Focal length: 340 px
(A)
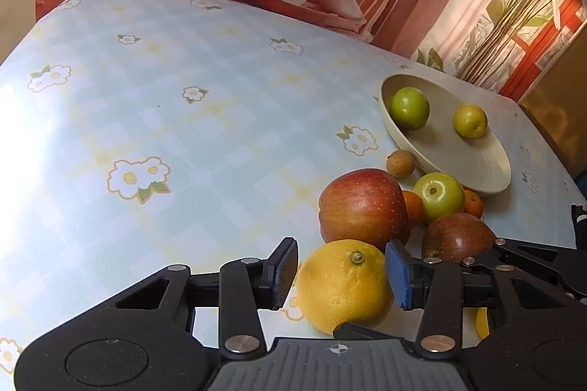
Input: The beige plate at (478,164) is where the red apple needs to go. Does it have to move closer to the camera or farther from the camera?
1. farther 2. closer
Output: 1
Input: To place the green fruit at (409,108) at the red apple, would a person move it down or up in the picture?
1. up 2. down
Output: 2
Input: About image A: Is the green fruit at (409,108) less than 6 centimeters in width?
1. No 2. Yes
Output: 2
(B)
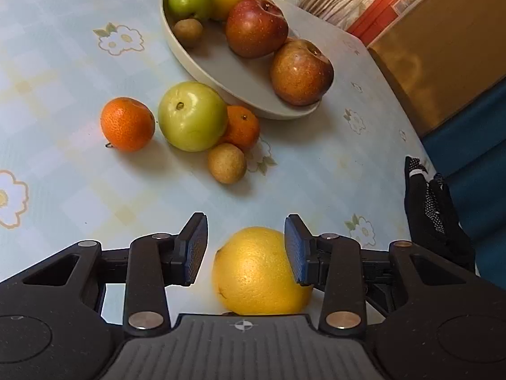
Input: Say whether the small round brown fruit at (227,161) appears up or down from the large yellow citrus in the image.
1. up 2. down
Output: 1
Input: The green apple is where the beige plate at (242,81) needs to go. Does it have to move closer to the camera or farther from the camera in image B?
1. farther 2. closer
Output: 2
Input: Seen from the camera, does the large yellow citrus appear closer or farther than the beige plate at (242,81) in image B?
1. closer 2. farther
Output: 1
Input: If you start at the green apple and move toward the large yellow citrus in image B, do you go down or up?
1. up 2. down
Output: 2
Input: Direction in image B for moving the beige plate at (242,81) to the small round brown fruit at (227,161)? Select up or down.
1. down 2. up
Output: 1
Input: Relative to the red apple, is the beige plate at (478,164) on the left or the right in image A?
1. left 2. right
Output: 2
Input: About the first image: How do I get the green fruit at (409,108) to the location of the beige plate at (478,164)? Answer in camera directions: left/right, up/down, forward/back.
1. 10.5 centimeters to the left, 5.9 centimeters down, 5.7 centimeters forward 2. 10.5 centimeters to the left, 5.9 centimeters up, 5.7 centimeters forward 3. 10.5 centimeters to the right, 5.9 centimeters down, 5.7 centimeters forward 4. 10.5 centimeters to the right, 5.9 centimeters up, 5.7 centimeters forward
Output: 3
